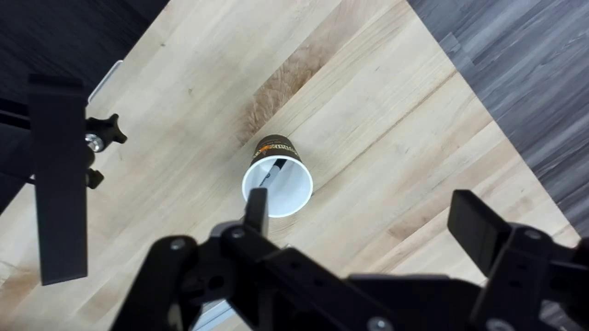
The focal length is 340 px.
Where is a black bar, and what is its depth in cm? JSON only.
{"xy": [59, 184], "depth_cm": 25.9}
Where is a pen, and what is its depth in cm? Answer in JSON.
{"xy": [273, 174], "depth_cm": 45.7}
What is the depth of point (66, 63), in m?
1.292
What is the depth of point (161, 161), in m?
0.511
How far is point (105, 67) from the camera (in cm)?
131.5
